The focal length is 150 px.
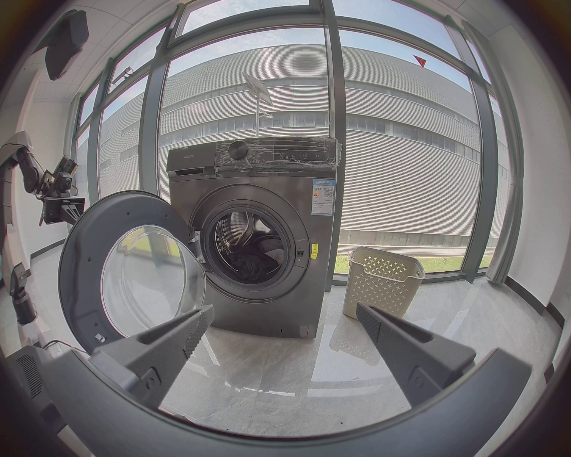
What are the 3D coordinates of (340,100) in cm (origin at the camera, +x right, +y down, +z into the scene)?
(30.9, -71.9, 68.7)

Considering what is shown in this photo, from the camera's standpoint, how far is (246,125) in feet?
3.07

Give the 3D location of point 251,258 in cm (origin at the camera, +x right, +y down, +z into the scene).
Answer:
(-13.6, 12.5, 61.9)

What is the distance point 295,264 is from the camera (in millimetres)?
539

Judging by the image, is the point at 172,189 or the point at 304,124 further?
the point at 304,124

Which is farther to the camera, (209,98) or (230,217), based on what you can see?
(209,98)

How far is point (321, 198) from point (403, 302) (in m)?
0.65

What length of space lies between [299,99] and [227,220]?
938mm

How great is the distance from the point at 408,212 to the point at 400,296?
662mm

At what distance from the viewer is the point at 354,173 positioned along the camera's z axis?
0.92m

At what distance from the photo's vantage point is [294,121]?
2.938 feet

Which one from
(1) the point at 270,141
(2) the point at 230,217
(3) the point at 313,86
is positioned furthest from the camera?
(3) the point at 313,86

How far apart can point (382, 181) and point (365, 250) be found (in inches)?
18.80

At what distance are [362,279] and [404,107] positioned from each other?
1.19 meters

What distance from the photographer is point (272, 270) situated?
1.959 feet

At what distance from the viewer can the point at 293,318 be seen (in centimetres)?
60.7

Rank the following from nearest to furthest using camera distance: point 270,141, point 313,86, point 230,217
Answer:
point 270,141, point 230,217, point 313,86

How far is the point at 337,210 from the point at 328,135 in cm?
49.9

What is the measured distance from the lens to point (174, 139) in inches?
39.86

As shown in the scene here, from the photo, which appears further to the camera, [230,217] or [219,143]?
[230,217]

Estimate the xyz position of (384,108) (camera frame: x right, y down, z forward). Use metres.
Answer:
(0.667, -0.804, 0.763)

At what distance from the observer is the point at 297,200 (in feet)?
1.54

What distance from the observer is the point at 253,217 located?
537 millimetres
